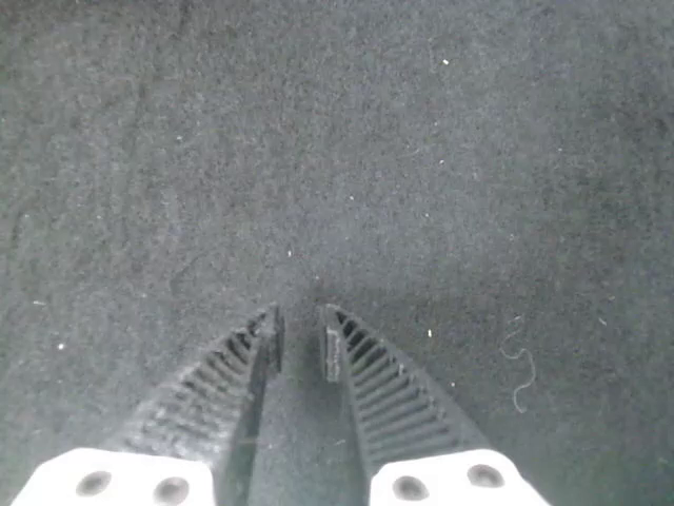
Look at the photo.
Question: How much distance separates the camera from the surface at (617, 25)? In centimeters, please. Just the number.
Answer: 16.0

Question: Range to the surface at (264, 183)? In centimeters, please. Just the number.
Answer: 15.5

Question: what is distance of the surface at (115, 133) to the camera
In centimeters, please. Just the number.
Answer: 15.6

